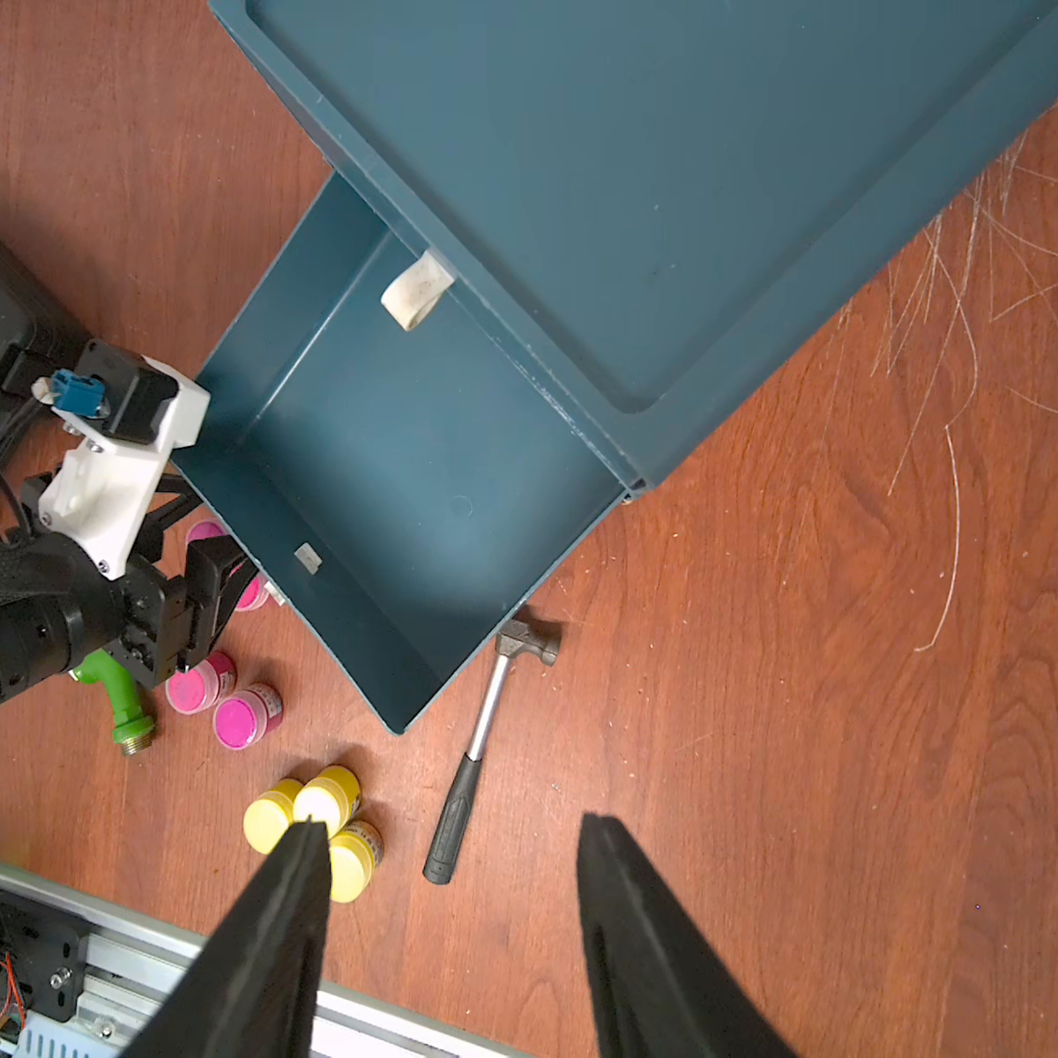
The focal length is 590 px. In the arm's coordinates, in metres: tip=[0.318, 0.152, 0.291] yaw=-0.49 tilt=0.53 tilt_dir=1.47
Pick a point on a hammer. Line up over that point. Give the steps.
Hammer: pixel (454, 813)
Where the gripper would land: (559, 621)
Error right in the picture ≈ -0.064 m
Error up in the picture ≈ -0.114 m
Picture right, in the arm's axes = (cos(yaw), sin(yaw)) = (cos(-0.49), sin(-0.49)) = (0.882, -0.471)
Picture up, in the arm's axes = (-sin(yaw), cos(yaw)) = (0.471, 0.882)
Move = error right × picture right + error up × picture up = -0.064 × (0.882, -0.471) + (-0.114) × (0.471, 0.882) = (-0.110, -0.070) m
New position = tip + move = (0.318, 0.152) + (-0.110, -0.070) = (0.208, 0.082) m
Length of the move = √((-0.110)² + (-0.070)²) = 0.130 m
Lined up before the move (within 0.02 m)? 0.130 ≥ 0.02, so no
